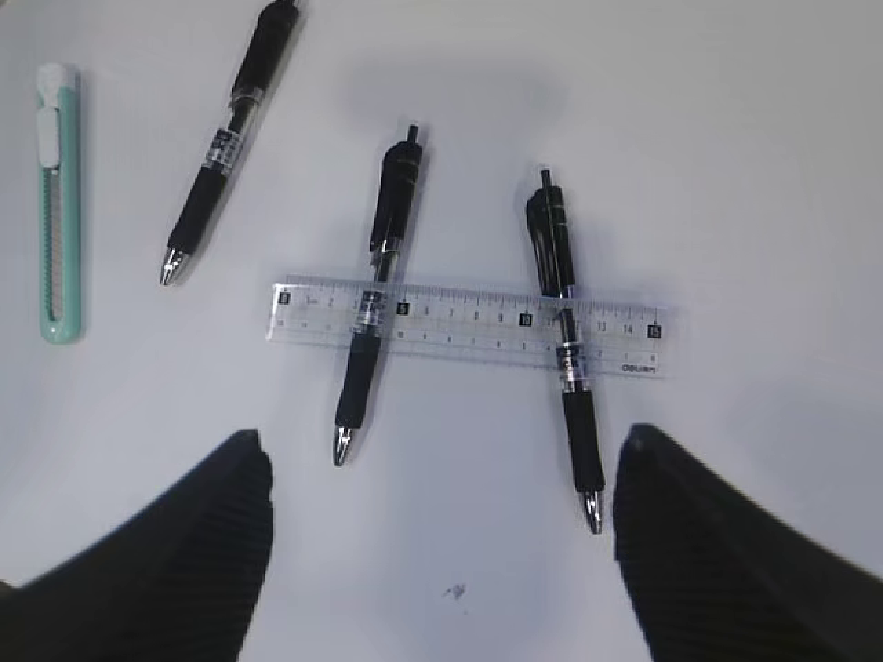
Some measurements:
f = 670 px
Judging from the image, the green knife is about 12.7 cm long.
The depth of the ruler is 27.2 cm.
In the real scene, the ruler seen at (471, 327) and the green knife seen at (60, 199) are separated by 19.2 cm, point to point.
